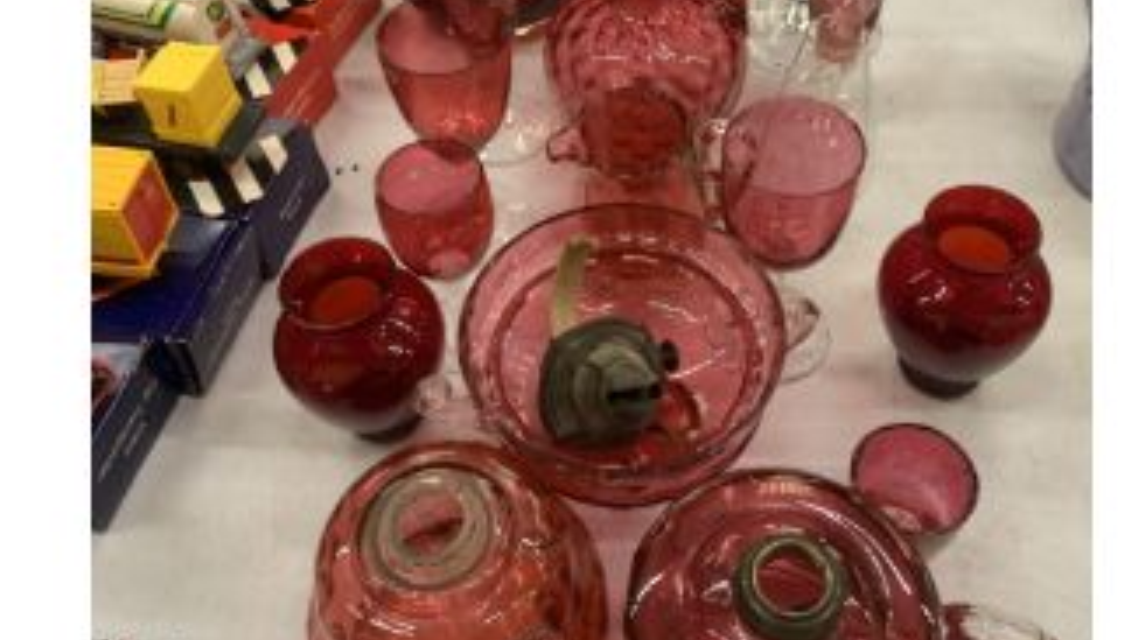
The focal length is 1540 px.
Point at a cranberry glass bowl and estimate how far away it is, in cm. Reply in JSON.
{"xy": [653, 299], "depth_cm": 68.7}
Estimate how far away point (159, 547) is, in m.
0.654
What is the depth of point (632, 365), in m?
0.586
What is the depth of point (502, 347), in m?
0.658
